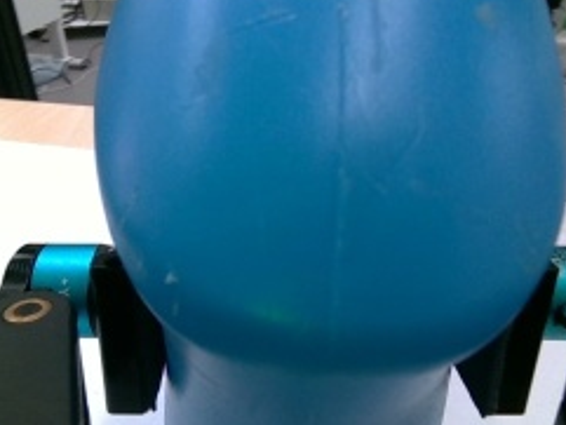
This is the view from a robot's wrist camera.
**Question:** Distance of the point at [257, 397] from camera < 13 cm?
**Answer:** Yes

